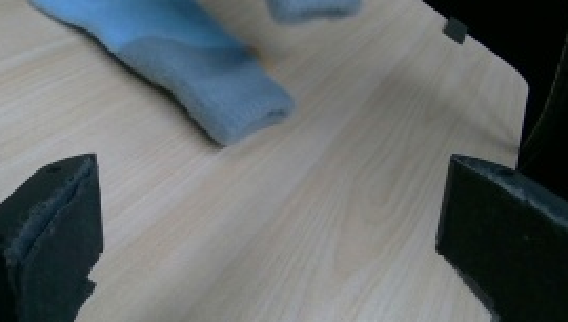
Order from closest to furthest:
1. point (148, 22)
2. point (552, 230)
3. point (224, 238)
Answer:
1. point (552, 230)
2. point (224, 238)
3. point (148, 22)

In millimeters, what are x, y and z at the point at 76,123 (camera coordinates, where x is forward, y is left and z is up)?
(169, 81, 15)

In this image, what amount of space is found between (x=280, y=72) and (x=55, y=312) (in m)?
0.207

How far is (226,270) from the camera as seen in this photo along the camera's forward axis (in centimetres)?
16.2

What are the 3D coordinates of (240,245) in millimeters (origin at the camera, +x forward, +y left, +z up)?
(172, 17, -32)

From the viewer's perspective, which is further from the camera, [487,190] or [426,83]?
[426,83]

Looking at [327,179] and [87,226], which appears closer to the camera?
[87,226]

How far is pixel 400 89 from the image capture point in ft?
1.044

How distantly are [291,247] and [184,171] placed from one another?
0.171ft

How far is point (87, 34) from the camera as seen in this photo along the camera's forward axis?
203mm

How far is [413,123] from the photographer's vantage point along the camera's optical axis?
0.972 feet

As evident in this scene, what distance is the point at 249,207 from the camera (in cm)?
18.6

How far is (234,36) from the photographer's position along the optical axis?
244 millimetres

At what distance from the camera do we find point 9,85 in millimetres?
164

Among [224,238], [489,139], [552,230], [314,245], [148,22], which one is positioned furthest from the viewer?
[489,139]

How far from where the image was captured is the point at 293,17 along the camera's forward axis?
184 mm

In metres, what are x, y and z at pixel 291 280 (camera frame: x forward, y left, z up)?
(0.173, -0.002, -0.045)

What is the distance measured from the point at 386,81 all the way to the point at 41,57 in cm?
21.8

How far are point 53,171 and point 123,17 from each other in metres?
0.147

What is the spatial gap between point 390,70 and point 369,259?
0.560 ft

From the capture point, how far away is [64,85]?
177mm

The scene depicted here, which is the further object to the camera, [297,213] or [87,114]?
[297,213]

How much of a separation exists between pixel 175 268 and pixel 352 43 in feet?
0.752
